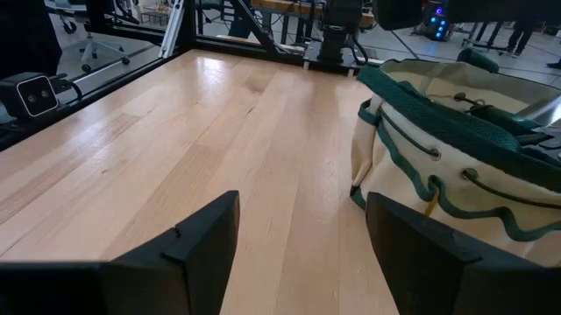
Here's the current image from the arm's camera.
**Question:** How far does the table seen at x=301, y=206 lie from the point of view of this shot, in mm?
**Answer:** I'd say 288 mm.

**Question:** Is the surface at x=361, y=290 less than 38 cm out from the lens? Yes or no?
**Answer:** yes

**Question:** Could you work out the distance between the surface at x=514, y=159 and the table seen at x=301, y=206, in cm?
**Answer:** That's roughly 18.0 cm.

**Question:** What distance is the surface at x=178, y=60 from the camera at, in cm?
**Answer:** 61.5 cm, roughly.

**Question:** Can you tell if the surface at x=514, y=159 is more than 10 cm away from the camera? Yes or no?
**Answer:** yes

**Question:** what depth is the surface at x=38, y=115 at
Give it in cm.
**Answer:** About 34.5 cm.

